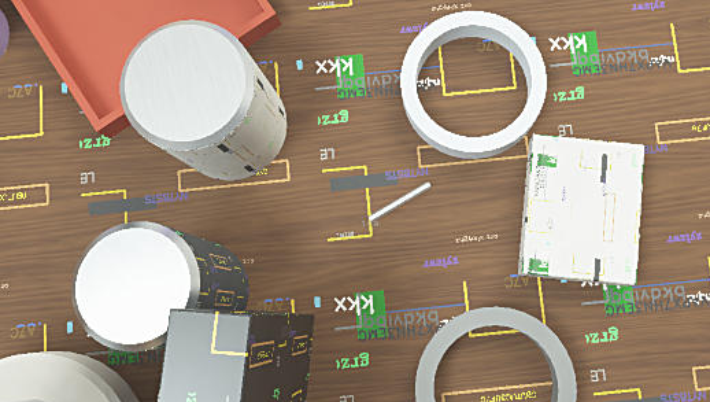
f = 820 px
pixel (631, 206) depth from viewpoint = 50.6 cm
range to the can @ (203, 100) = 45.3 cm
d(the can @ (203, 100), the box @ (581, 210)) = 23.9 cm
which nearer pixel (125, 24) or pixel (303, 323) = Pixel (303, 323)
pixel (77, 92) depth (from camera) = 55.4 cm
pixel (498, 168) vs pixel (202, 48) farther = Pixel (498, 168)
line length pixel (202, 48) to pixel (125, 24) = 14.7 cm
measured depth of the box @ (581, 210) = 50.9 cm
